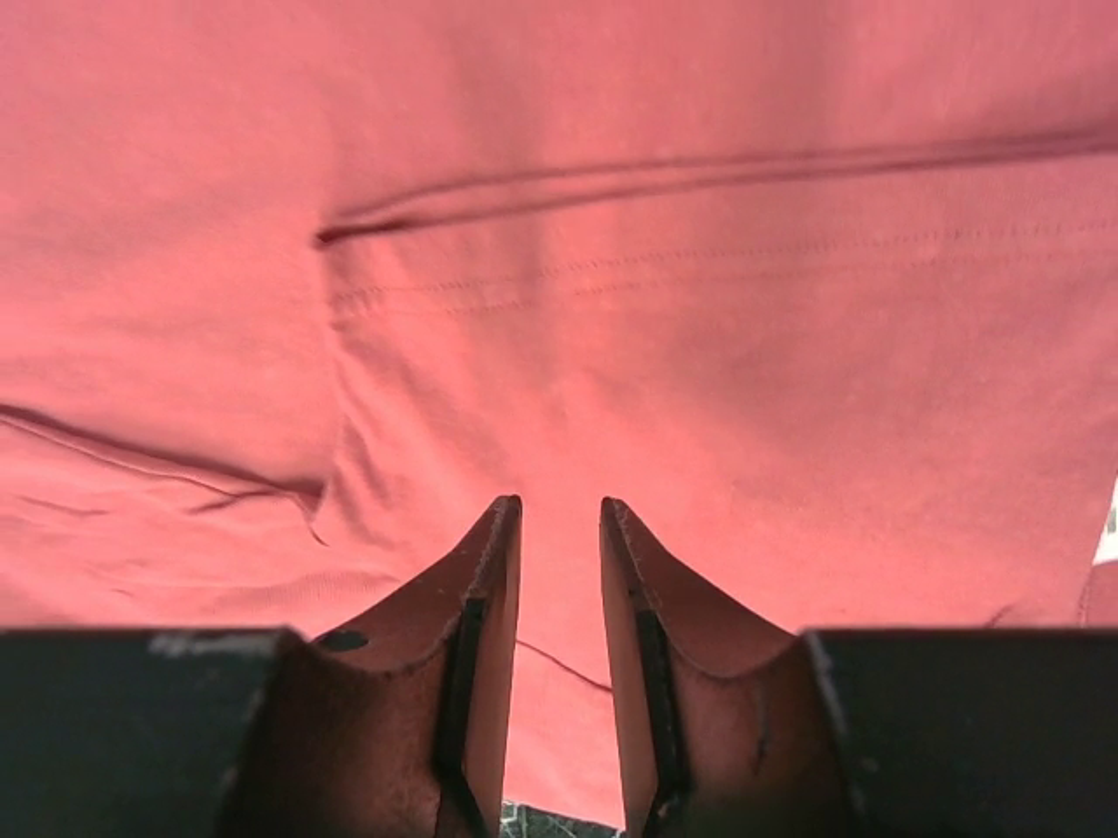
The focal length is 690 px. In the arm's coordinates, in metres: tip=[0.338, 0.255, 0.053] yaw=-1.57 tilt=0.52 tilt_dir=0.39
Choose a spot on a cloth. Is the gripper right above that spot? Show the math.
Cloth: pixel (759, 271)
Going straight down, the gripper lands at: (591, 439)
Offset right in the picture ~ 0.040 m
Offset up in the picture ~ 0.047 m
Picture right, in the arm's axes = (cos(yaw), sin(yaw)) = (cos(-1.57), sin(-1.57)) = (0.001, -1.000)
Picture up, in the arm's axes = (-sin(yaw), cos(yaw)) = (1.000, 0.001)
Move = offset right * picture right + offset up * picture up = 0.040 * (0.001, -1.000) + 0.047 * (1.000, 0.001) = (0.047, -0.040) m
New position = tip + move = (0.338, 0.255) + (0.047, -0.040) = (0.385, 0.215) m
Length of the move = sqrt(0.047**2 + (-0.040)**2) = 0.062 m
Lined up (within 0.02 m)? 0.062 >= 0.02, so no
